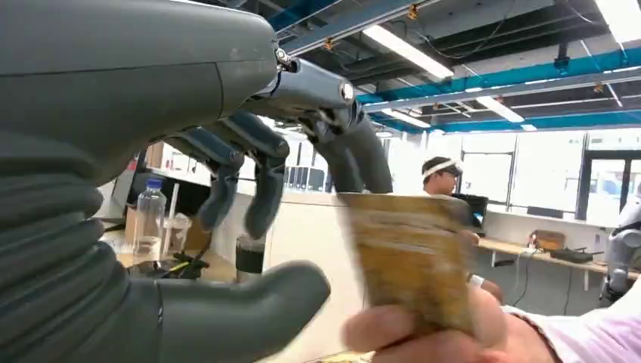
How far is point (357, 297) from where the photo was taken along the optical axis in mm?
492
